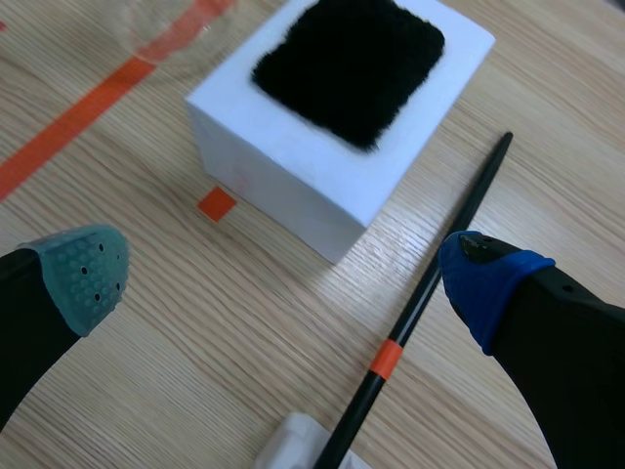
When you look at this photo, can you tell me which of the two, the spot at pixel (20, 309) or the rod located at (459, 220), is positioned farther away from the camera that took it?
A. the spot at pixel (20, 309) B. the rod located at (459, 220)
B. the rod located at (459, 220)
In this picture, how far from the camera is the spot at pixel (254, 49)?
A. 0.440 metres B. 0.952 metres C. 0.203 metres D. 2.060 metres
C. 0.203 metres
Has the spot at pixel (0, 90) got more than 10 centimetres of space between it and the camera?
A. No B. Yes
B. Yes
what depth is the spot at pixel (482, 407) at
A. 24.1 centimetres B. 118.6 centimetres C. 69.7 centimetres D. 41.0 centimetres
A. 24.1 centimetres
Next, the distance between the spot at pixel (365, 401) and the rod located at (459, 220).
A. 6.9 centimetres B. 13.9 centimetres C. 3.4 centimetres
B. 13.9 centimetres
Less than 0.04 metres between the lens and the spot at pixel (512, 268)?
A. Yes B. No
B. No
